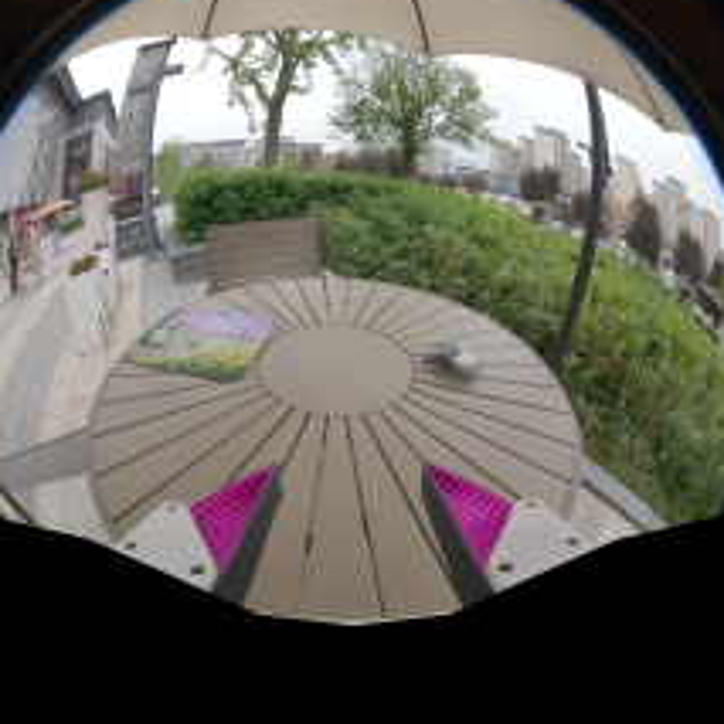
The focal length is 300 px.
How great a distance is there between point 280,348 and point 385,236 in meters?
2.59

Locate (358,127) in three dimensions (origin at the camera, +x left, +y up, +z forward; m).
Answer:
(0.032, 5.110, 4.983)

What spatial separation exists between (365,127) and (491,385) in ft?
22.74

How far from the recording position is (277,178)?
10.292 ft

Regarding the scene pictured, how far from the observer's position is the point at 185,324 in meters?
0.54

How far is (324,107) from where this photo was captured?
438.0 cm

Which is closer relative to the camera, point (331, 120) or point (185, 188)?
point (185, 188)

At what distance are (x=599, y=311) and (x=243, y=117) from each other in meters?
6.32

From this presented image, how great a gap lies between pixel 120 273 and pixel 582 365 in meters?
5.41

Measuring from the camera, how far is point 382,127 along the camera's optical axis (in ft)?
16.87

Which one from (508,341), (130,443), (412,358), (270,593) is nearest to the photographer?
(270,593)

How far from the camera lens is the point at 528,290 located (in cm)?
160.1

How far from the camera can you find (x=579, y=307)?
2.564 ft

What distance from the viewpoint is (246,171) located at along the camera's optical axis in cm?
287.6

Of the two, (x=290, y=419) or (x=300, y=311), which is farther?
(x=300, y=311)

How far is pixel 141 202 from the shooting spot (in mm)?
3433

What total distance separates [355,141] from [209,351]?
6.79m

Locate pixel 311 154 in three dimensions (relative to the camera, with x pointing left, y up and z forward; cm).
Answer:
(102.2, 426.4, 497.0)

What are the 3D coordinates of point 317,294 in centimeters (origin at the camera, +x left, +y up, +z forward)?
(11.0, 17.0, 72.6)

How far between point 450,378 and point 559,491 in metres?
0.26

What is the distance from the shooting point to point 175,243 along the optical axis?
304.0cm

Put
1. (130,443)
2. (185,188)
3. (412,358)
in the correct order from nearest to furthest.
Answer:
(130,443) < (412,358) < (185,188)

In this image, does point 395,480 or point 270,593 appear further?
point 395,480
